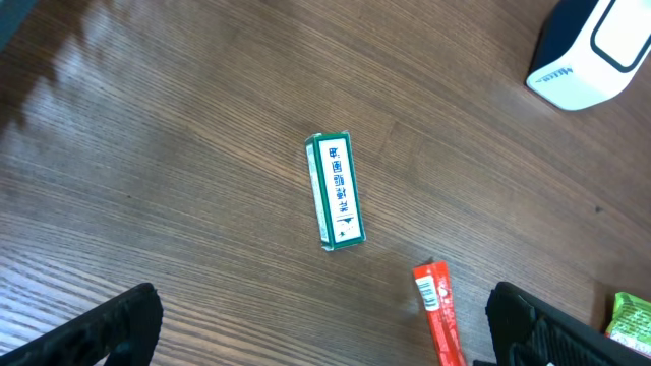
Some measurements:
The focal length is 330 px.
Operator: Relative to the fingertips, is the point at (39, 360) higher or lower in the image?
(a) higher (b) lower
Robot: (b)
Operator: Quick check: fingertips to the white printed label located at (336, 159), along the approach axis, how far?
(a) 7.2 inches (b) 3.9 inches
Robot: (a)
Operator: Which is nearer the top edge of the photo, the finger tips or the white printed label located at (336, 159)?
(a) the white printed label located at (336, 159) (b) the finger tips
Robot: (a)
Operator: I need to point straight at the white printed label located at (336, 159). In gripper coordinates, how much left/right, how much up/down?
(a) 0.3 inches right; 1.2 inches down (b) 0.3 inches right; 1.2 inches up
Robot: (a)
